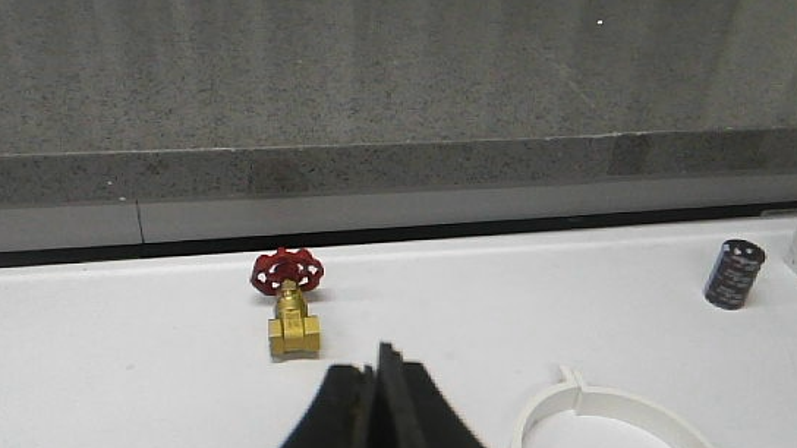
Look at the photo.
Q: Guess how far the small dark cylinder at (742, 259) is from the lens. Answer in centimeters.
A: ~51.1 cm
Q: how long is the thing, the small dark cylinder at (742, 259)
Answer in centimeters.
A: ~5.2 cm
